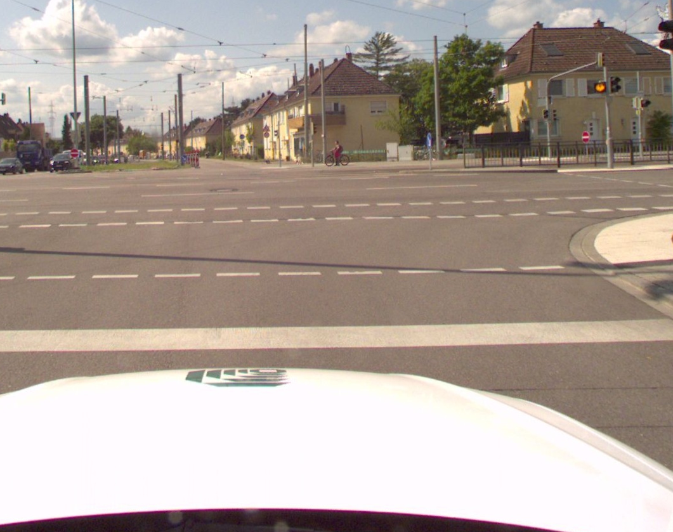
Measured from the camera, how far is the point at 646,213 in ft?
40.2

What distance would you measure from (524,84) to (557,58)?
3170 millimetres

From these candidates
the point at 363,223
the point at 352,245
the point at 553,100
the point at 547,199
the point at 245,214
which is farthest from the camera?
the point at 553,100

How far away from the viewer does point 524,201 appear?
548 inches

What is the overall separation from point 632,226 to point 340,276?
5.71m

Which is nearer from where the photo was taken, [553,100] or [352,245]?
[352,245]

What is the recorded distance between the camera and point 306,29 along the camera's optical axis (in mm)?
51779

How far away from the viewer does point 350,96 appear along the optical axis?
5863 centimetres

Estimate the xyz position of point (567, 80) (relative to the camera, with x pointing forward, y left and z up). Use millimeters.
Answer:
(46855, -16638, 13529)

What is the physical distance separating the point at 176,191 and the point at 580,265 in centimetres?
1132

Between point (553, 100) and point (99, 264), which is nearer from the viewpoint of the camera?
point (99, 264)

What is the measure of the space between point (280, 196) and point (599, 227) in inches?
274

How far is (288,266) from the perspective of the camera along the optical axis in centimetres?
770

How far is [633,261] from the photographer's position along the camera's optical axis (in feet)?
26.1

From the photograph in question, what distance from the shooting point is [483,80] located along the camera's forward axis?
43.5 meters

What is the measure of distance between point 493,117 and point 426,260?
40284 mm

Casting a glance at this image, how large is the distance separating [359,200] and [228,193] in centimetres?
371

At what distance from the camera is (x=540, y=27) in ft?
165

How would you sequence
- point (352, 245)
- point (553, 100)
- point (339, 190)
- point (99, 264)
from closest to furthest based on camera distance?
1. point (99, 264)
2. point (352, 245)
3. point (339, 190)
4. point (553, 100)

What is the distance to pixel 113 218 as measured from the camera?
1144 cm

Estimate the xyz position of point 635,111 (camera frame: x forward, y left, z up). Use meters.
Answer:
(48.35, -21.57, 11.47)

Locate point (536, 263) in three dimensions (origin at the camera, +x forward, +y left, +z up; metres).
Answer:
(8.05, -2.32, 0.09)

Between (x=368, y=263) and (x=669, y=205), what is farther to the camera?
(x=669, y=205)
